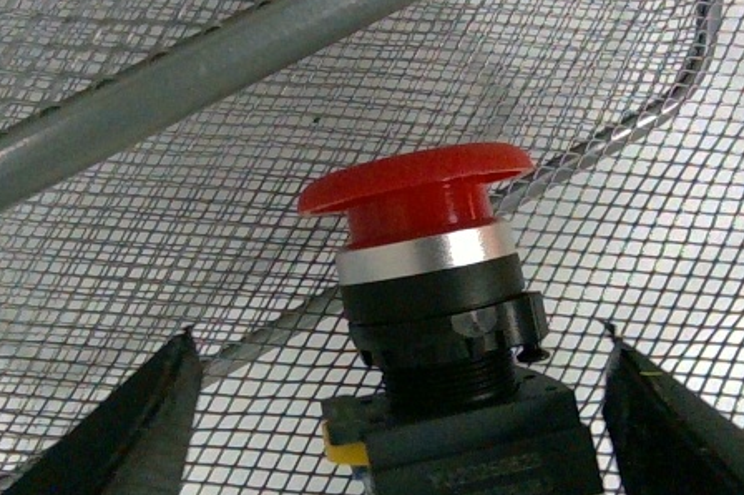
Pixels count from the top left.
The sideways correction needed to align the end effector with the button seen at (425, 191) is 0.5 centimeters to the right.
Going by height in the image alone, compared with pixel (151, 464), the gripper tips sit higher.
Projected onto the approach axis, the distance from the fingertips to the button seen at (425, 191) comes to 1.0 centimeters.
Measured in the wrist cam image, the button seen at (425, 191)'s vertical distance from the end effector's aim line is 2.0 centimeters up.
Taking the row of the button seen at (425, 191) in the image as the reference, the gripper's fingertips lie below it.
